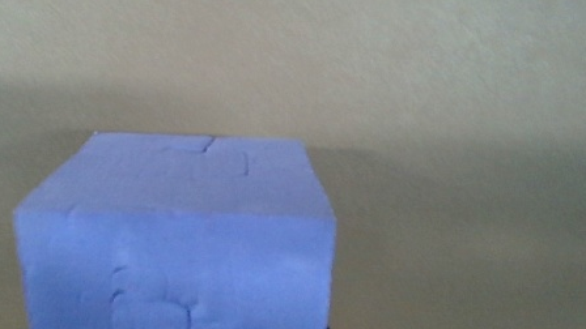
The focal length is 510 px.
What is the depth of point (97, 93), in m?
0.185
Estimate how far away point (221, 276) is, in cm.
10.7
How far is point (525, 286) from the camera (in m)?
0.191
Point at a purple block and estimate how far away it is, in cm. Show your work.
Position in the image: (177, 253)
Endpoints: (18, 253), (331, 266)
Apparent span = √((331 − 18)² + (266 − 253)²) = 313 px
Actual span ≈ 6.5 cm
Distance from the camera = focal length × actual span / apparent span = 510 × 6.5 / 313 = 10.6 cm
